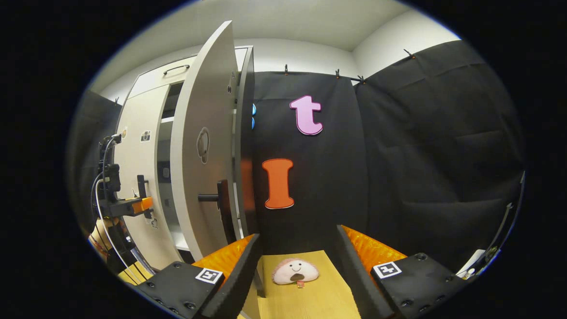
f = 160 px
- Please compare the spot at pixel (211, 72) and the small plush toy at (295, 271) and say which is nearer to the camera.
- That would be the spot at pixel (211, 72).
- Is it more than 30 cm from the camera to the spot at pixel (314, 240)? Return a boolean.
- True
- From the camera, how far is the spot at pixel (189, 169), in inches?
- Its depth is about 4 in.
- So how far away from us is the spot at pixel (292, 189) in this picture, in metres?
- Estimated at 0.50 m.
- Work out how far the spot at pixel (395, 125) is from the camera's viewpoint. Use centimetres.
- Looks like 44 cm.
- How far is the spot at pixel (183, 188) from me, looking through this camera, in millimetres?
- I'd estimate 84 mm.
